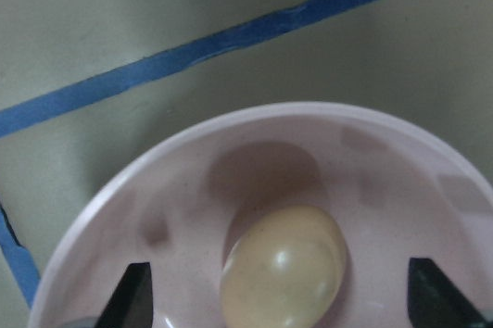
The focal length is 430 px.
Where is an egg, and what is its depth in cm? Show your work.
Pixel: (283, 272)
Edges: (222, 272), (343, 272)
Size in the image = 343 - 222 = 121 px
Real size ≈ 4.7 cm
Distance = focal length · real size / size in the image = 430 · 4.7 / 121 = 16.7 cm
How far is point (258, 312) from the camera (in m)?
0.160
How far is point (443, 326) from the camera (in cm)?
12.0
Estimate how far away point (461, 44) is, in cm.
19.4
